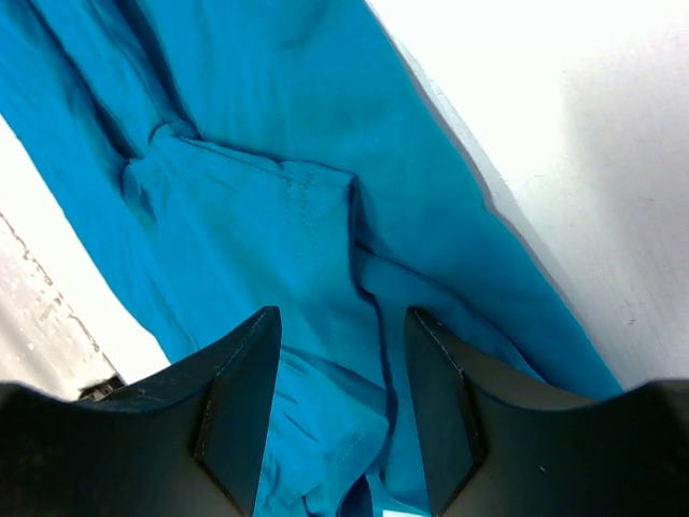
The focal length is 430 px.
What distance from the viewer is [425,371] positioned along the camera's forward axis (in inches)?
4.39

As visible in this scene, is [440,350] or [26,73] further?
[26,73]

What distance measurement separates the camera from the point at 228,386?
8.7cm

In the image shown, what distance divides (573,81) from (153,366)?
29.6 cm

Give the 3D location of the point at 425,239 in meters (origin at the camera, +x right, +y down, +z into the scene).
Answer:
(0.026, -0.005, 0.132)

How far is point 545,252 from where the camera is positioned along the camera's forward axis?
0.121 m

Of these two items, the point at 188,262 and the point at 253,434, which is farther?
the point at 188,262

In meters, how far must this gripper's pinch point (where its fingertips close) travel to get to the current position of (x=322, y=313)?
0.015

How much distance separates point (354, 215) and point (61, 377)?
43.5 cm

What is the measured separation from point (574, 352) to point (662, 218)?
44 millimetres

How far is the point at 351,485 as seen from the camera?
0.194 m

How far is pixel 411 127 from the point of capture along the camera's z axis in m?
0.118

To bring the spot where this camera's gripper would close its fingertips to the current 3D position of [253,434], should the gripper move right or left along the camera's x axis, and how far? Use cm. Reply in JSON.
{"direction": "left", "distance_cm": 2.3}

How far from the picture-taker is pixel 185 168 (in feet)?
0.494

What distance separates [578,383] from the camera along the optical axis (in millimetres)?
127

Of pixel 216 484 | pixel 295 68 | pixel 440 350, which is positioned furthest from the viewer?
pixel 295 68

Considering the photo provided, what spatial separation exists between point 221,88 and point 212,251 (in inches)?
2.40

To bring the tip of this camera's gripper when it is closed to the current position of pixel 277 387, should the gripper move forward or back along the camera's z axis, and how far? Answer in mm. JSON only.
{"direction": "forward", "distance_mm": 62}

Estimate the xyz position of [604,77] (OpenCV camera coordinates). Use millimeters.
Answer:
(61, -41, 96)

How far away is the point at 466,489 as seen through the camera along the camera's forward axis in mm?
75

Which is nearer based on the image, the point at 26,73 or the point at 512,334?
the point at 512,334

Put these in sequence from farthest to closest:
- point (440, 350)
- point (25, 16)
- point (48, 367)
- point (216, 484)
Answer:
point (48, 367) → point (25, 16) → point (440, 350) → point (216, 484)

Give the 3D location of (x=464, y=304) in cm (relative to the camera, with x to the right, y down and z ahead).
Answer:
(4.0, 1.5, 13.6)

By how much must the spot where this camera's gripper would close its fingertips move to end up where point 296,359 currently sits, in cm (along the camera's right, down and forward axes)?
(-1.9, 2.3, 3.3)

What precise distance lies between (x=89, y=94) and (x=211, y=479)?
18.6 cm

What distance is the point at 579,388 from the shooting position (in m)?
0.127
